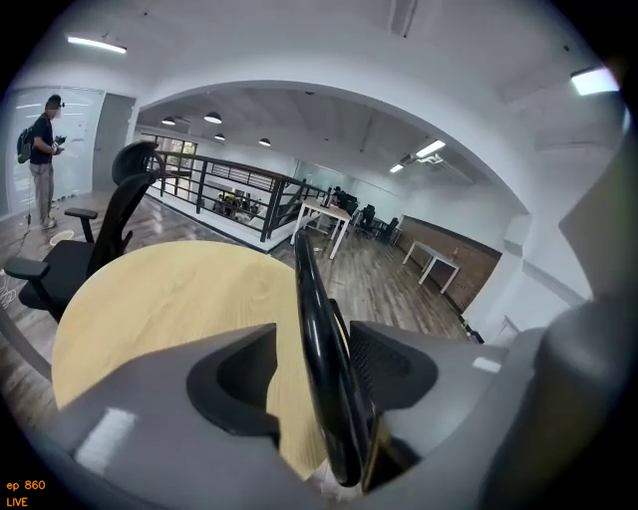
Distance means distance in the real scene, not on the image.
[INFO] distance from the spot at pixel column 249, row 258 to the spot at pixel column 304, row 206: 1.91 meters
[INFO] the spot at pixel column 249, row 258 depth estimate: 0.45 meters
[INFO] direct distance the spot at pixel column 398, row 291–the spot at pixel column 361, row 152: 5.30 meters
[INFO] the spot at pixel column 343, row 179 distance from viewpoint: 5.44 meters
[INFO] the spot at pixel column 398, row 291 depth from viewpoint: 2.26 meters
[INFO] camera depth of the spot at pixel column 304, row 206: 2.21 meters
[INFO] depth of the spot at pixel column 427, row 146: 2.48 meters
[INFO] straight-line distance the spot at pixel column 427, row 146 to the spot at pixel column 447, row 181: 2.01 meters
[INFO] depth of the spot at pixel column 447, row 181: 3.59 meters
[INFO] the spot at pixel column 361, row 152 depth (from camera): 5.01 meters
